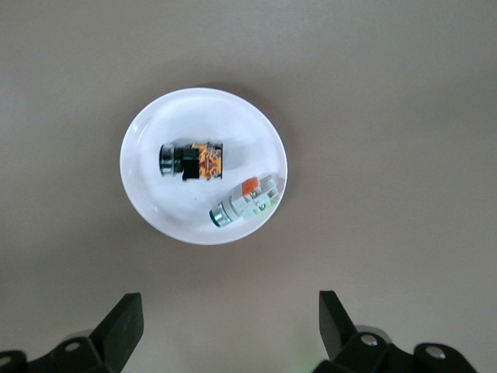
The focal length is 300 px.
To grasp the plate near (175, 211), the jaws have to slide left.
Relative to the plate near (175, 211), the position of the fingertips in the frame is lower.
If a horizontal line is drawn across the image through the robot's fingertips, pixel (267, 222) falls above it.
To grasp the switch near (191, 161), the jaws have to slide left.
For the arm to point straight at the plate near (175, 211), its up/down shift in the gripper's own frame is 0.7 centimetres up.
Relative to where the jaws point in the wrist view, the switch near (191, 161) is 6.9 centimetres up.
